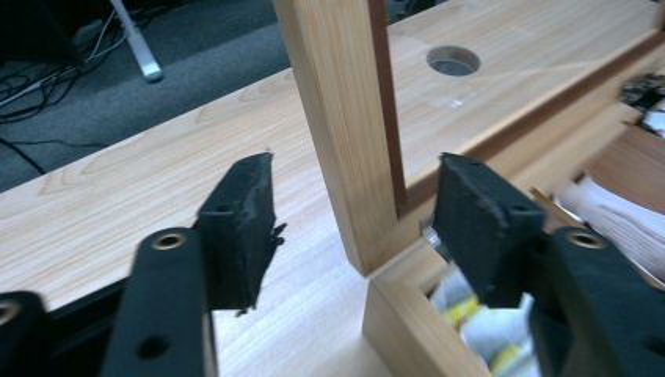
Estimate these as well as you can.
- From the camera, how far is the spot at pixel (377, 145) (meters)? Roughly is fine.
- Approximately 0.10 m.
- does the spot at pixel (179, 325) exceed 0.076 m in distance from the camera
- No.
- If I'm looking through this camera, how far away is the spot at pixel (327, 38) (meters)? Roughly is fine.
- Approximately 0.08 m.
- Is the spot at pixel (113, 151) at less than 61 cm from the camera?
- Yes.
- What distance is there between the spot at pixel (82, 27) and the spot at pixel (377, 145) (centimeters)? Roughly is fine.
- Approximately 208 cm.
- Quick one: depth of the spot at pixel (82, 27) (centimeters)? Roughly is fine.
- Approximately 162 cm.
